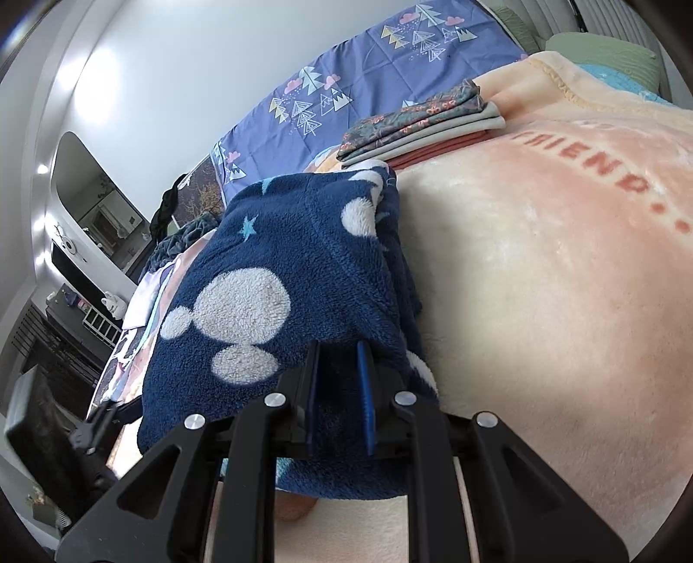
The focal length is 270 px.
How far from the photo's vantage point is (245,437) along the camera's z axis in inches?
2.42

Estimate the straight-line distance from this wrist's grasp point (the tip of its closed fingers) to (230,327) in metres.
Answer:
0.067

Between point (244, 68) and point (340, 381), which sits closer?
point (340, 381)

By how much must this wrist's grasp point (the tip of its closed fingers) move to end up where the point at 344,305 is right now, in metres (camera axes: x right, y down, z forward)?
(0.000, -0.025, 0.002)

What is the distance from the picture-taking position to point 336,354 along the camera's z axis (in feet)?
0.380

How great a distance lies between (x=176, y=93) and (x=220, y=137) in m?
0.441

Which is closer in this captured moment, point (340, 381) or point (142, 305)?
point (340, 381)

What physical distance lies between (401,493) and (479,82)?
2.171 ft

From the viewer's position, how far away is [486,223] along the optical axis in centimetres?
17.3

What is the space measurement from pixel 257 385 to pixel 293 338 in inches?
1.17

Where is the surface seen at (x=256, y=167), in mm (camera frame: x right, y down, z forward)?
(-397, -529, 1097)

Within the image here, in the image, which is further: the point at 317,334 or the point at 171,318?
the point at 171,318

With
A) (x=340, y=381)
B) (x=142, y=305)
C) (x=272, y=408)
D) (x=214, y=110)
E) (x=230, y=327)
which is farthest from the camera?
(x=214, y=110)

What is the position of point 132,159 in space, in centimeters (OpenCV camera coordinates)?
(-151.3, -89.1, 130.7)

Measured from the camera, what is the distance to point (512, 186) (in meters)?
0.175

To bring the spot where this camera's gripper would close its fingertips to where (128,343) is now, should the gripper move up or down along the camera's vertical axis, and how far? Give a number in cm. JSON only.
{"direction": "down", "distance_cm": 20.2}

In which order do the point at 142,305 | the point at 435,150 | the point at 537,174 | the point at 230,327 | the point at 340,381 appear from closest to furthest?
the point at 340,381
the point at 230,327
the point at 537,174
the point at 435,150
the point at 142,305

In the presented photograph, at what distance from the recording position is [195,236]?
3.855 ft

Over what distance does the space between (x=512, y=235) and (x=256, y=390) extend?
0.178m

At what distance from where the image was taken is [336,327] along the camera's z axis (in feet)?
0.409

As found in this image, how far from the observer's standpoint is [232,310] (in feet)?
0.486

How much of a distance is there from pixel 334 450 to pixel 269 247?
138mm

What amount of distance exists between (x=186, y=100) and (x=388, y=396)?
1679 millimetres

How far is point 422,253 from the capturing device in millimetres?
196

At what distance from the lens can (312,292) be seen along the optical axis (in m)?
0.142

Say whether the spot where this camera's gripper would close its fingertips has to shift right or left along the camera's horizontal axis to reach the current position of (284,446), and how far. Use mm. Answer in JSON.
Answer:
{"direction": "left", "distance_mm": 18}

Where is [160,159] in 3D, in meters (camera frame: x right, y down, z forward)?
(-1.207, -0.817, 1.307)
